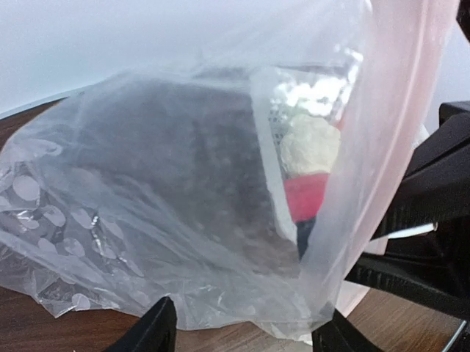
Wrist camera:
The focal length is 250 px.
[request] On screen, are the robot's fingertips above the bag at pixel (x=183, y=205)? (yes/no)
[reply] No.
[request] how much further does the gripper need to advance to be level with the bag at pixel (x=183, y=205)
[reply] Looking down the gripper's axis, the fingertips are behind the bag at pixel (x=183, y=205) by 21.8 cm.
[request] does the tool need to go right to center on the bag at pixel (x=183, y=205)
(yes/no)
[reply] No
